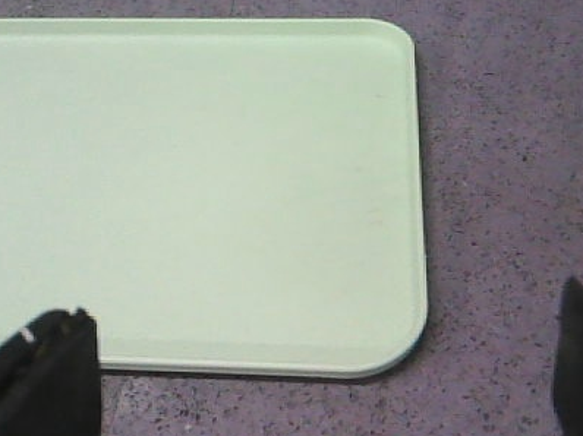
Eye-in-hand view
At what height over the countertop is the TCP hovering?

~6.7 in

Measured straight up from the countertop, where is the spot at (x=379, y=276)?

~0.0 in

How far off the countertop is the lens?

~10.7 in

